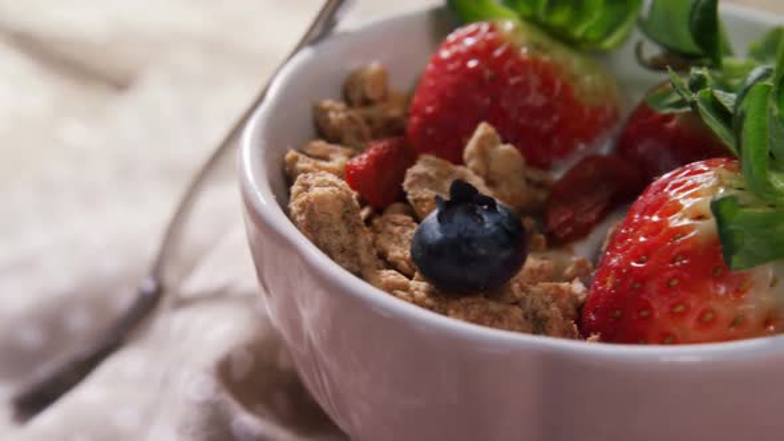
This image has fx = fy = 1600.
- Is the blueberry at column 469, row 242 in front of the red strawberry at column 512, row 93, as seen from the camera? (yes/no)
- Yes
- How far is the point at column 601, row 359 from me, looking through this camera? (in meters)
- Approximately 0.188 meters
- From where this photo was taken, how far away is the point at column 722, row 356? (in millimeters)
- Approximately 188 millimeters
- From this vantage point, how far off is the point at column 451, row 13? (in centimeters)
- Approximately 26.9 centimeters
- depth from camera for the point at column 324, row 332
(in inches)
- Approximately 8.1 inches
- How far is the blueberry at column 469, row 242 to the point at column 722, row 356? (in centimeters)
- Approximately 3.5 centimeters
